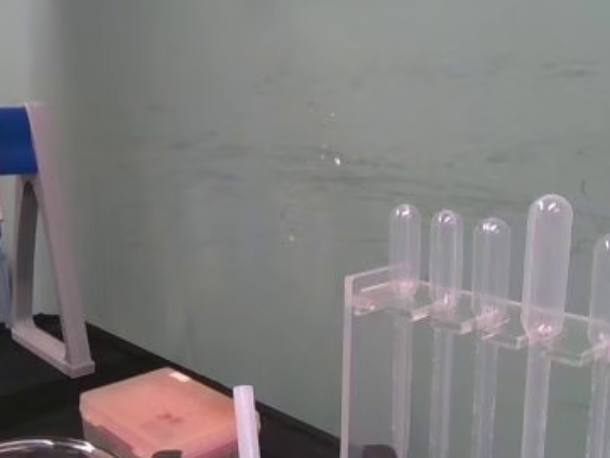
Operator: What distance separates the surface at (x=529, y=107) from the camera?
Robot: 671 millimetres
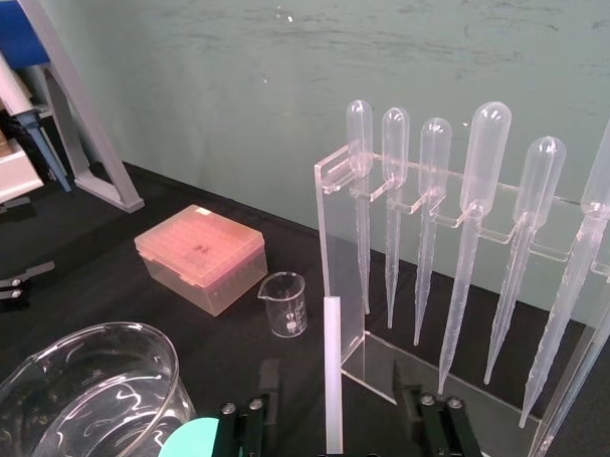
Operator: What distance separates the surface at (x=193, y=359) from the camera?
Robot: 352 millimetres
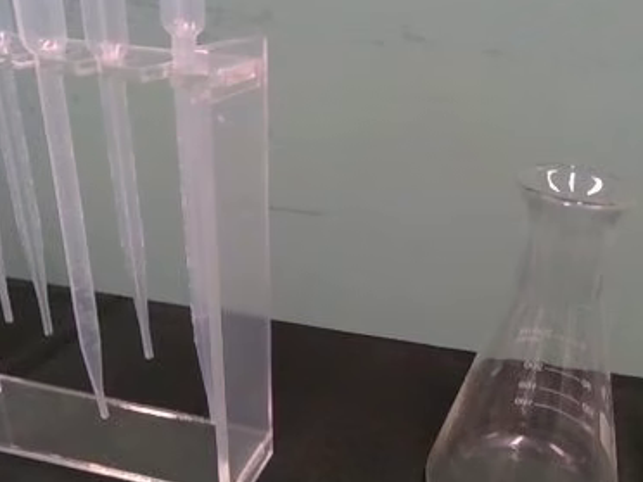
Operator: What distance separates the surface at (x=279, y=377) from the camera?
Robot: 378 millimetres
